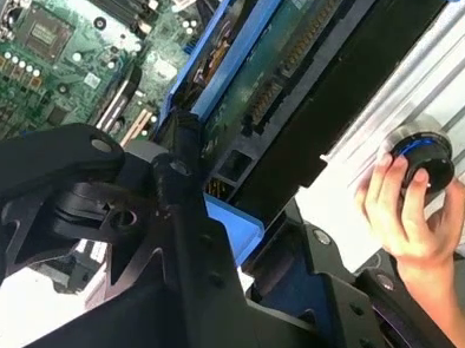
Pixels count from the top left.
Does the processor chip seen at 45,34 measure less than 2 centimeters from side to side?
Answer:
no
